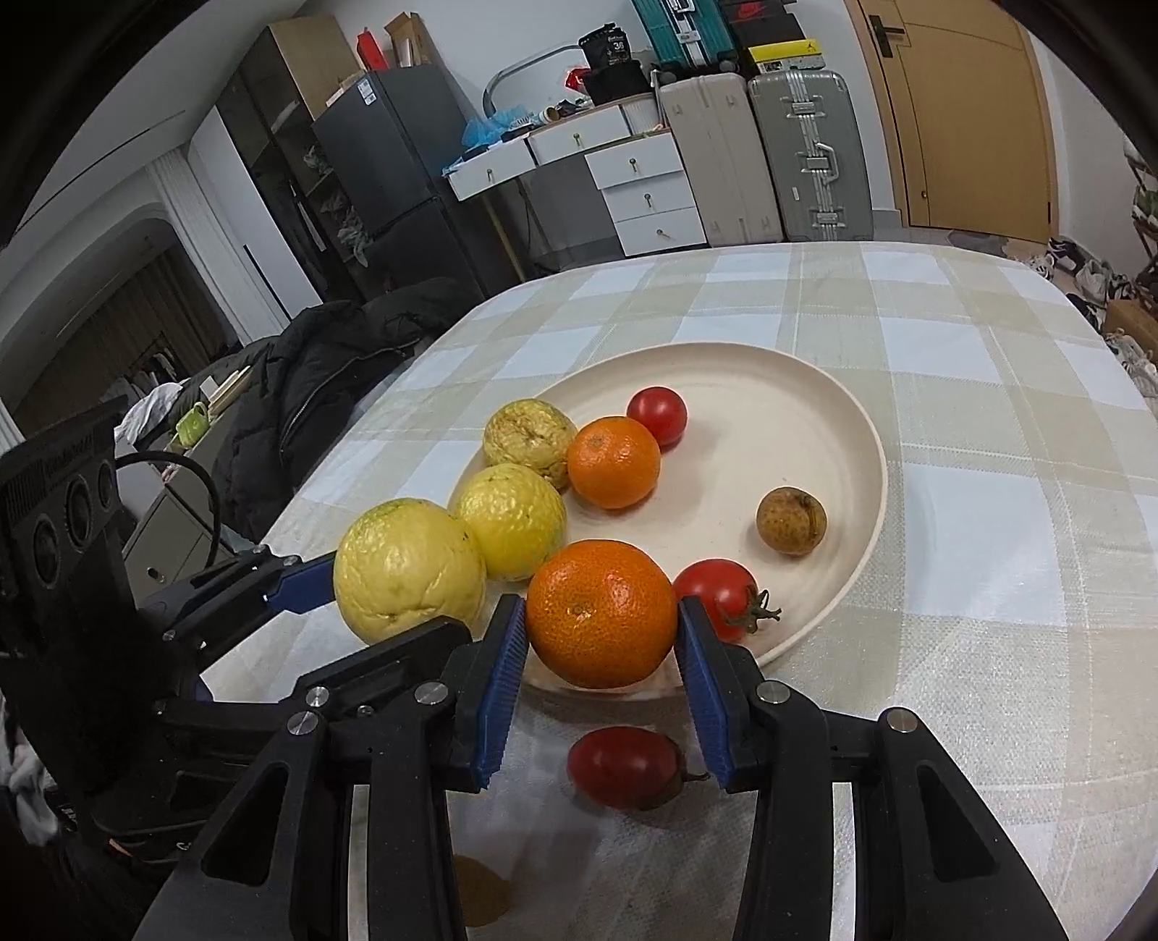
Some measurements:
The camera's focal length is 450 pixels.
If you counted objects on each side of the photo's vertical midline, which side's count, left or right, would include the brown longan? right
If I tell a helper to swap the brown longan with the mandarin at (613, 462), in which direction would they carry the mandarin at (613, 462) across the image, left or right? right
